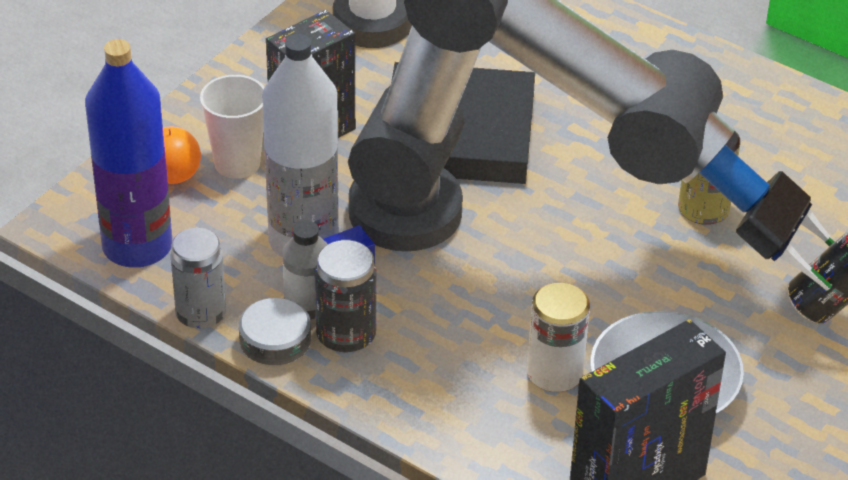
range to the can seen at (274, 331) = 2.55 m
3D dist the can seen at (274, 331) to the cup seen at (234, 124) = 0.31 m
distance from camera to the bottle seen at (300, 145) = 2.55 m
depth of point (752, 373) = 2.56 m
